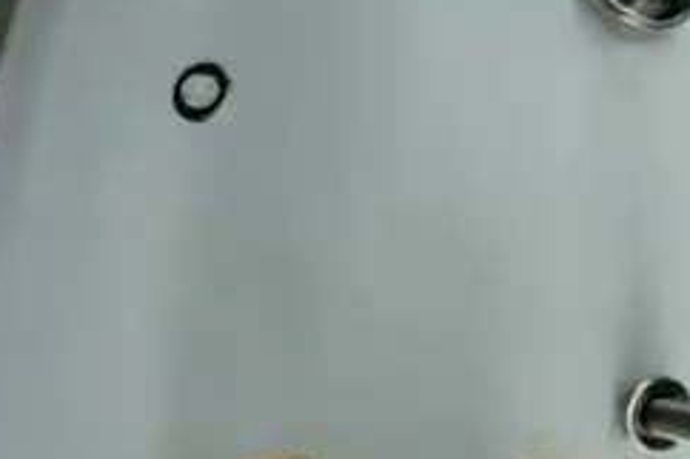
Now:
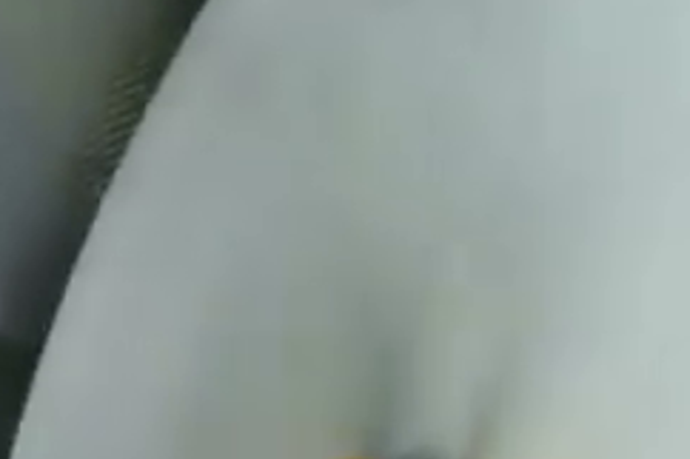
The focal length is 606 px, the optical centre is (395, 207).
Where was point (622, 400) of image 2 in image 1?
[370, 7]
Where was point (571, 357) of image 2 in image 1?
out of view
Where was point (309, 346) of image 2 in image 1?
[148, 47]
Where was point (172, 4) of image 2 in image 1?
out of view
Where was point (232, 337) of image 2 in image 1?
[100, 64]
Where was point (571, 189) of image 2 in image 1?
out of view
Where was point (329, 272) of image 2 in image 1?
[153, 2]
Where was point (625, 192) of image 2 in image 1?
out of view
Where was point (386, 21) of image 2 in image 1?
out of view
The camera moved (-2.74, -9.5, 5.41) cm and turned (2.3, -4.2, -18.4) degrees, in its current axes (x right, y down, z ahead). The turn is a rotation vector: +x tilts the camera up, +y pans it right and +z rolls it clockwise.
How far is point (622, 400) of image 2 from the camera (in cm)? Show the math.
In image 1: (370, 7)
Lens distortion: too large to triangulate
Depth ~ 12.6 cm
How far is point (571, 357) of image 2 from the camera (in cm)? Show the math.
In image 1: out of view, so can't triangulate
Depth ~ 12.9 cm
